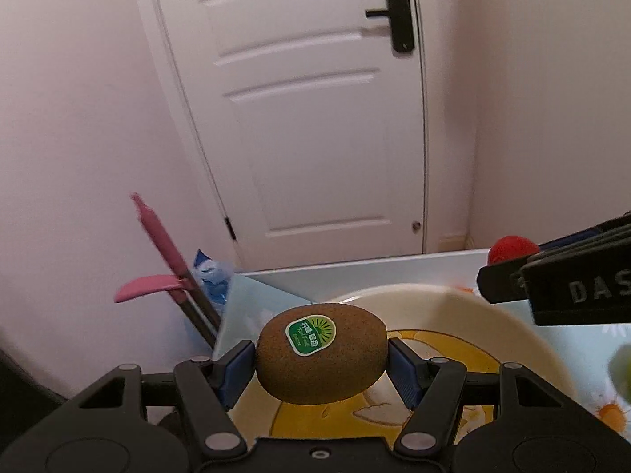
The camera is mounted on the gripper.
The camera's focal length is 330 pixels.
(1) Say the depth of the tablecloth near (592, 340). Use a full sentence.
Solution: The tablecloth lies at roughly 19.1 cm from the camera.
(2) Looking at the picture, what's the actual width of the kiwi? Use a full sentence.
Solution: For the kiwi, the width is 5.6 cm.
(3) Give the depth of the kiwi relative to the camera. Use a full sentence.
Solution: From the viewpoint of this photo, the kiwi is 12.8 cm away.
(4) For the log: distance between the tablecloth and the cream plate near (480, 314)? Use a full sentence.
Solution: The distance from the tablecloth to the cream plate is 11.0 cm.
